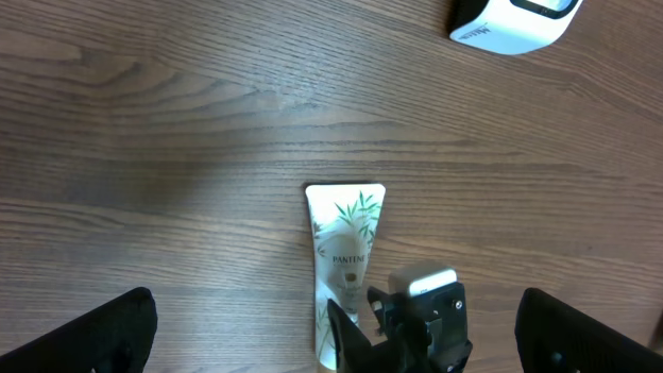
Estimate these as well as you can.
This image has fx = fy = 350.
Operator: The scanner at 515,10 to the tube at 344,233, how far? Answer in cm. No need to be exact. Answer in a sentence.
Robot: I get 24 centimetres.
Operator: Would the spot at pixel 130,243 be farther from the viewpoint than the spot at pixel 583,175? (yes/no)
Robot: no
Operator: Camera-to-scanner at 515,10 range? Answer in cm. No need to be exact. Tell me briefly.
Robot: Somewhere near 28 centimetres.
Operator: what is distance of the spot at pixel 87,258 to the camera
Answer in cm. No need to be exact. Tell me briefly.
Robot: Somewhere near 29 centimetres.
